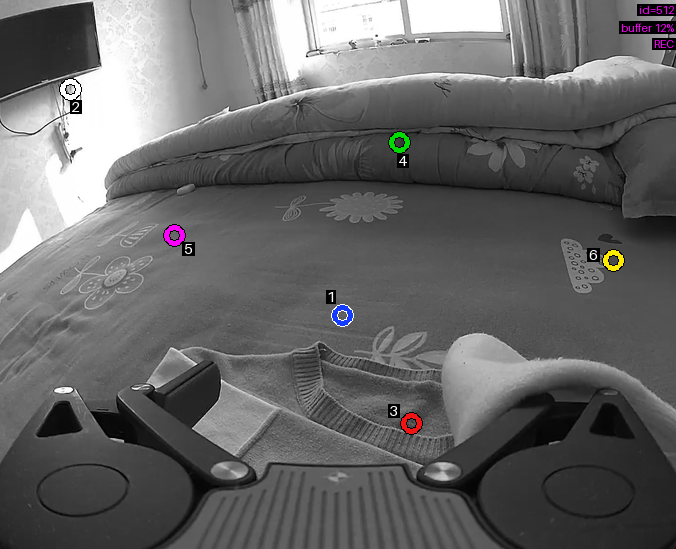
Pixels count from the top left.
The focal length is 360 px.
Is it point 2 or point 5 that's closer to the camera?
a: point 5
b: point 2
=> a
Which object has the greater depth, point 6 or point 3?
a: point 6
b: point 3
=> a
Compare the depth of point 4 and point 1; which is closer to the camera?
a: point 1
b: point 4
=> a
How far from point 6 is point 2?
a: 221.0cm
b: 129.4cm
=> a
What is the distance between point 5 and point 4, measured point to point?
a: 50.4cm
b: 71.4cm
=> a
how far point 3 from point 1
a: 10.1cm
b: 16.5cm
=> b
